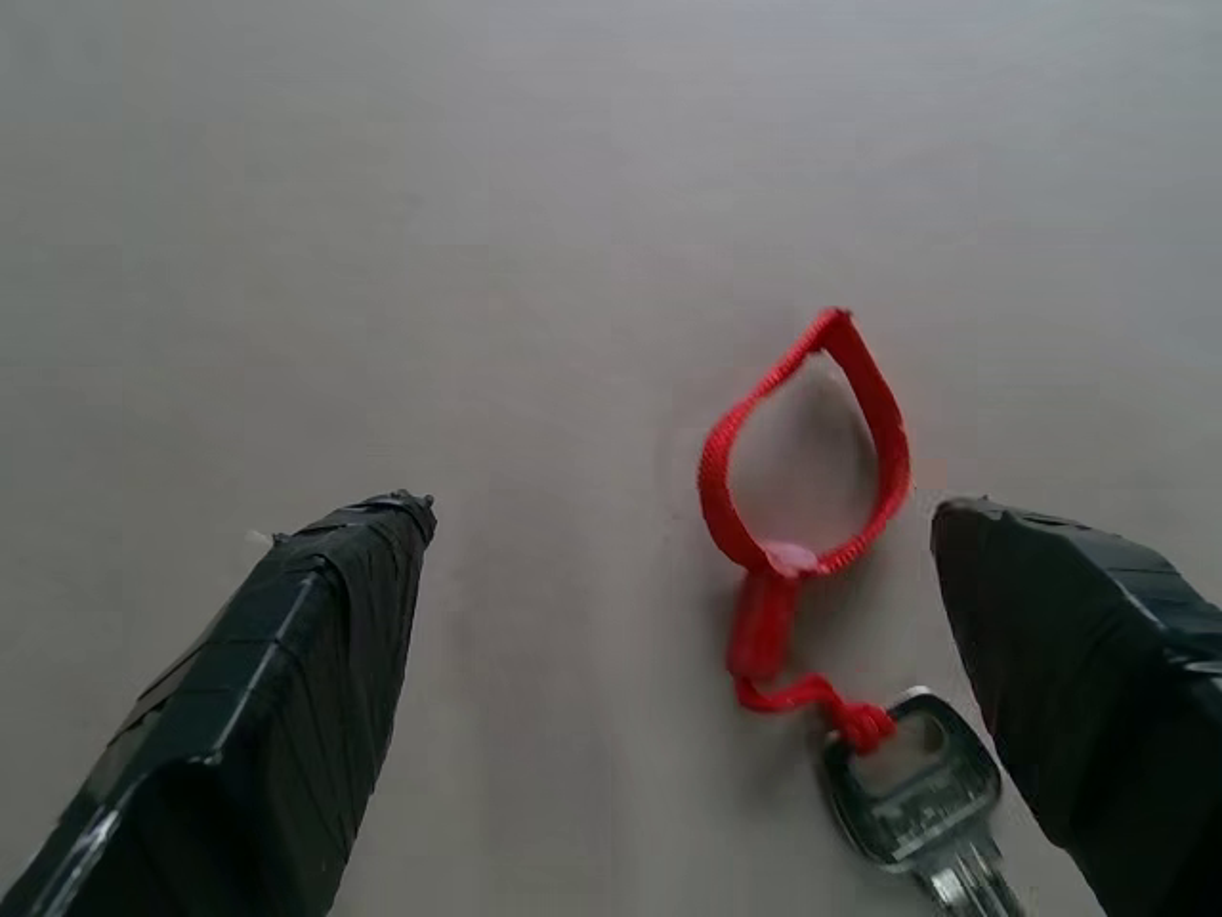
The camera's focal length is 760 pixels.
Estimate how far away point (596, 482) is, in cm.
13.4
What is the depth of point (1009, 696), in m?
0.08
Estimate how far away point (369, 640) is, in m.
0.08
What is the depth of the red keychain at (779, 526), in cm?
12.4
